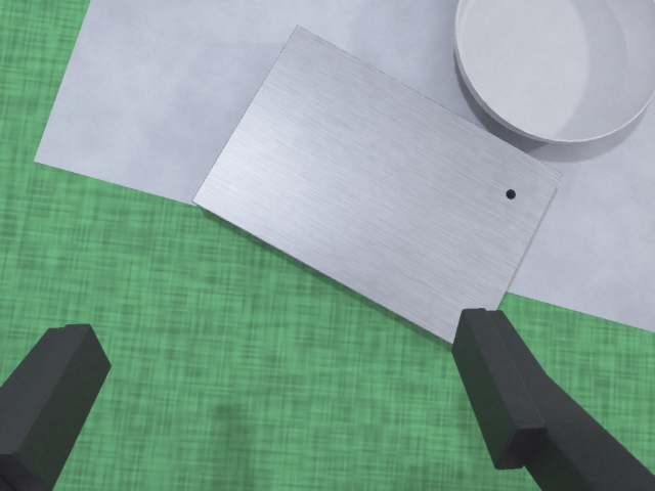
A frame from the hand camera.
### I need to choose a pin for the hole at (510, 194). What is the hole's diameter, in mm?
6

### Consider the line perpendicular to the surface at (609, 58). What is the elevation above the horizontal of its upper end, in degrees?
90

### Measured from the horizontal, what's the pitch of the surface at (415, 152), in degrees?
0

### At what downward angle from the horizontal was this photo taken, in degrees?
84

